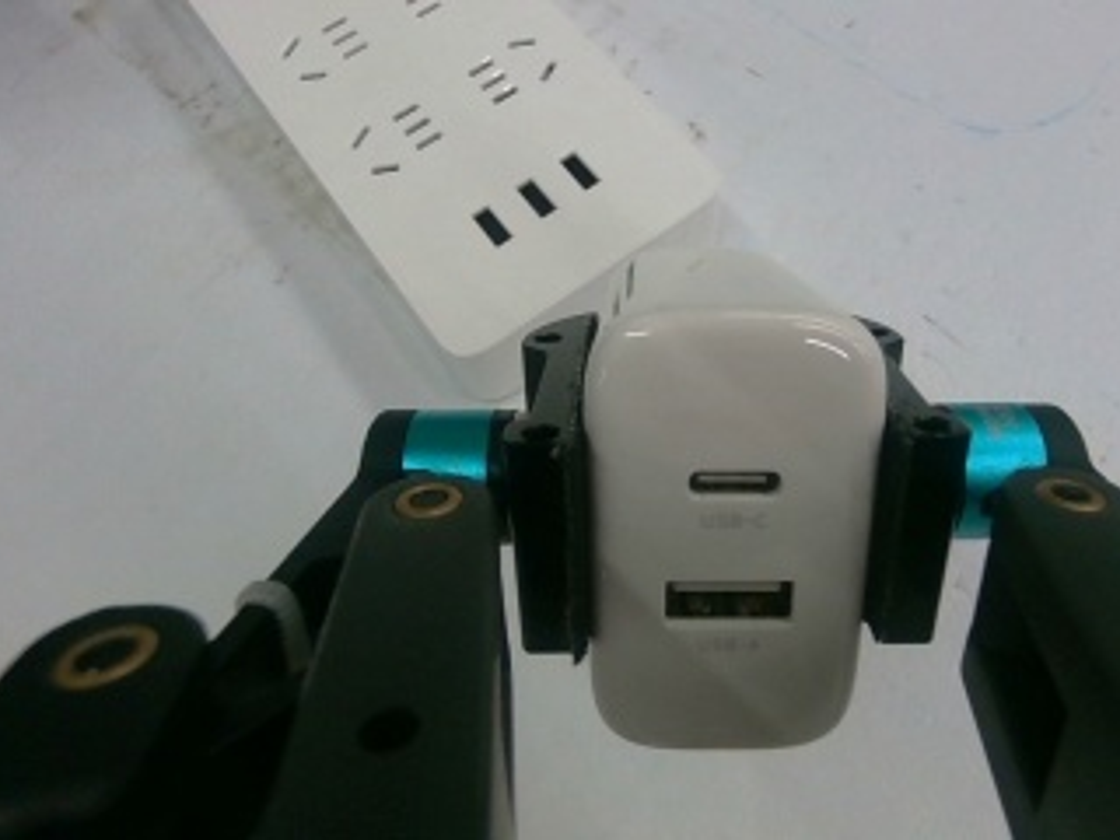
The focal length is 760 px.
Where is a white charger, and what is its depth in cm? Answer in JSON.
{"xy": [733, 397], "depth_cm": 8.3}
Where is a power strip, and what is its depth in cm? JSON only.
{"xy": [505, 169], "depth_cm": 20.4}
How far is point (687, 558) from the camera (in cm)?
8.9
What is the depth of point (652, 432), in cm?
8.5
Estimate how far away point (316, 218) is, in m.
0.236
